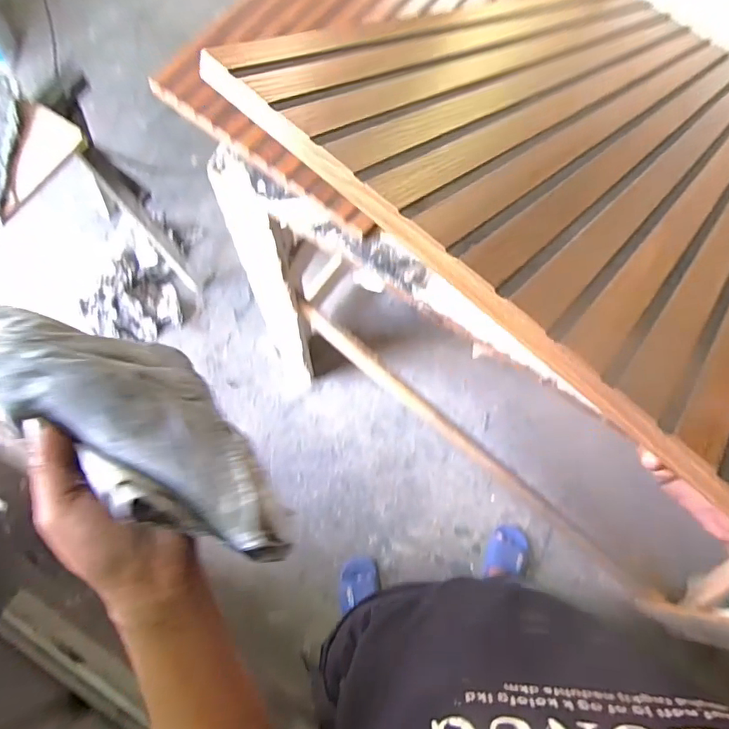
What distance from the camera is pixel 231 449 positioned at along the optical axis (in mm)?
276

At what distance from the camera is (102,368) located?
26.6 cm

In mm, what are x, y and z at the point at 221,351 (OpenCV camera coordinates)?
(-424, -36, 1450)

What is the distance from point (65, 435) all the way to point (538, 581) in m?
1.324

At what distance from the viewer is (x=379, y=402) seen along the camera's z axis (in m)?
1.407

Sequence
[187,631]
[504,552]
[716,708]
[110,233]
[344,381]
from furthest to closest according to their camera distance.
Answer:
[110,233] > [344,381] > [504,552] > [187,631] > [716,708]

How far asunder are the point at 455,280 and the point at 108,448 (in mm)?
202

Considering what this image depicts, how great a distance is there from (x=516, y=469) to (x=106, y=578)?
127.4cm

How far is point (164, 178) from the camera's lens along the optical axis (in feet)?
5.383

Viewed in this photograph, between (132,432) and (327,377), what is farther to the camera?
(327,377)

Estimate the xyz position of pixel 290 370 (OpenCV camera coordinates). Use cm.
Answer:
(-21.6, 2.2, 141.8)

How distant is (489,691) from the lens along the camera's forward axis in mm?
243

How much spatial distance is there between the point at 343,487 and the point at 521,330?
45.36 inches

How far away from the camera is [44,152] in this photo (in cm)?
98.2

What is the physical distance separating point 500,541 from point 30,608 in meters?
1.056

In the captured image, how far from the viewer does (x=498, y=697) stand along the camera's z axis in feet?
0.782

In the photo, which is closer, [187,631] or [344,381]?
[187,631]

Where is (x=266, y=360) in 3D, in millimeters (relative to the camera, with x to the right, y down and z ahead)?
(-292, -9, 1454)

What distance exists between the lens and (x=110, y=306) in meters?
1.398

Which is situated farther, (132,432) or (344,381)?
(344,381)

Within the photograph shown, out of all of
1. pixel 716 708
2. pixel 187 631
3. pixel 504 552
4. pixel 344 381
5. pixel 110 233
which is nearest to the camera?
pixel 716 708

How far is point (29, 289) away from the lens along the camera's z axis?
3.892ft

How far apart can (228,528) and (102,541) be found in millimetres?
62
